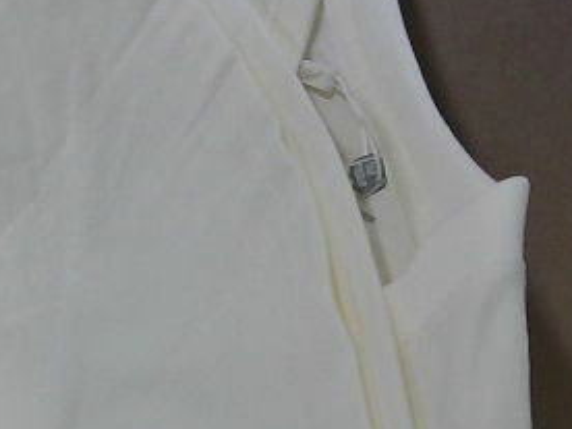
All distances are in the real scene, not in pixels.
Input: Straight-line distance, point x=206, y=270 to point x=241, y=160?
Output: 4.0 centimeters
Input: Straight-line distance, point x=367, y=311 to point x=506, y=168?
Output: 9.8 centimeters
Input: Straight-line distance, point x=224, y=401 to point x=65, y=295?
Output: 8.2 centimeters
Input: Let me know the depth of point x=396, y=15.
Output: 35.0 centimeters
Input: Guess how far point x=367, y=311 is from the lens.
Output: 27.5 centimeters
